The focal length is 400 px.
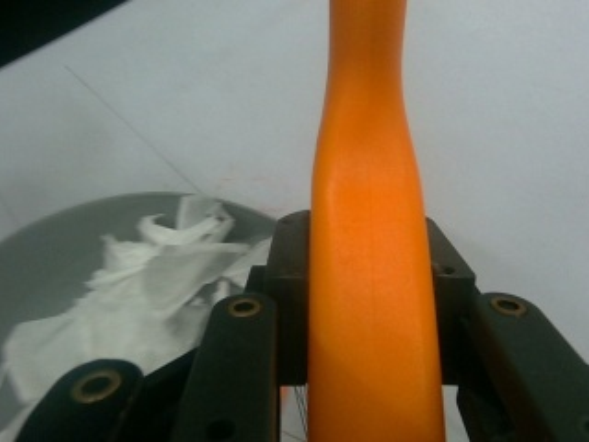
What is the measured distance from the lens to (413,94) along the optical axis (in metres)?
0.245

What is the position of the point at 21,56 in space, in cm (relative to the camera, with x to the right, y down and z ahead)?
(-23.2, -14.0, 35.0)

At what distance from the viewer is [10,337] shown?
7.59 inches

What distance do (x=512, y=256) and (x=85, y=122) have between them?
28.4cm

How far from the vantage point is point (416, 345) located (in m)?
0.068

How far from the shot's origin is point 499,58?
0.821ft

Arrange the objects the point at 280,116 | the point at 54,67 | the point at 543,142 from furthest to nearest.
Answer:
the point at 54,67, the point at 280,116, the point at 543,142

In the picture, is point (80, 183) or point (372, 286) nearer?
point (372, 286)

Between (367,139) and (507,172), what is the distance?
149 mm

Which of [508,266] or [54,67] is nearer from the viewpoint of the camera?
[508,266]

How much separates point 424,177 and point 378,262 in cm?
14.9

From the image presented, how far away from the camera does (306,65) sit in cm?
28.0

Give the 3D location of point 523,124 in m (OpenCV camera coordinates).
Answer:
(0.129, -0.055, 0.218)

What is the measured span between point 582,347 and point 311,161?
0.509 ft

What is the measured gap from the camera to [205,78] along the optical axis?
0.958 ft

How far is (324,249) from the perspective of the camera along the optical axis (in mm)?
78

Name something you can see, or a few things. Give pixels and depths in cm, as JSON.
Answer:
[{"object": "orange handle", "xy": [369, 277], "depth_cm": 7.4}]

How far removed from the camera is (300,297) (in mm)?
79
